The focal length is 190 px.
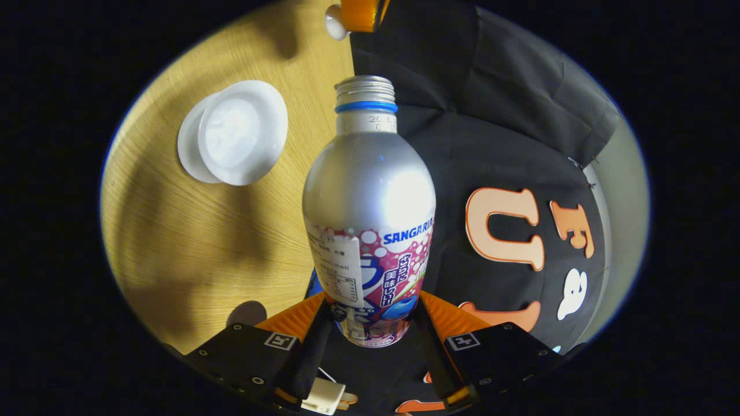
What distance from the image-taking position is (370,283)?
8.6 centimetres

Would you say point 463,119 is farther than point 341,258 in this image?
Yes

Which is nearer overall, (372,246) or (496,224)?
(372,246)

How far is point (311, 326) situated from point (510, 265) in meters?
0.52

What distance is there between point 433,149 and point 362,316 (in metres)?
0.54

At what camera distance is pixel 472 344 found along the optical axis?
0.207ft

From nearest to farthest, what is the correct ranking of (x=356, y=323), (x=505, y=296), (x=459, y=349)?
(x=459, y=349)
(x=356, y=323)
(x=505, y=296)

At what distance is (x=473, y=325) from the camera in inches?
3.26

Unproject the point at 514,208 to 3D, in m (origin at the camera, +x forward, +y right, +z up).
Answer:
(0.425, 0.424, 0.058)

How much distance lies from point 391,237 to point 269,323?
0.09 metres

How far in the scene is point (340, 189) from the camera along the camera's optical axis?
70mm

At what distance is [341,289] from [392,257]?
0.04 metres

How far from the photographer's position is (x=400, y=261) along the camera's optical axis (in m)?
0.08

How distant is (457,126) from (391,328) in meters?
0.64

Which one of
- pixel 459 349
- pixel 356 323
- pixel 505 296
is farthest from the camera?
pixel 505 296

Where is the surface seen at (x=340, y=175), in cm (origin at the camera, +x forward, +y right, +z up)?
(7.1, -1.0, 2.2)

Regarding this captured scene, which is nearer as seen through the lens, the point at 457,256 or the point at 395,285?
the point at 395,285

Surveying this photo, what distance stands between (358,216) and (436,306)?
93 millimetres

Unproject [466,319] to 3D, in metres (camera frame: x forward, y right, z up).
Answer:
(0.091, 0.060, -0.064)

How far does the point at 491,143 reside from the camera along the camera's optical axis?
0.47m

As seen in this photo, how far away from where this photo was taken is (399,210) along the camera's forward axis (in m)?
0.07

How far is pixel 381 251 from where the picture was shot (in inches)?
3.02

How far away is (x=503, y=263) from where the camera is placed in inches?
15.96
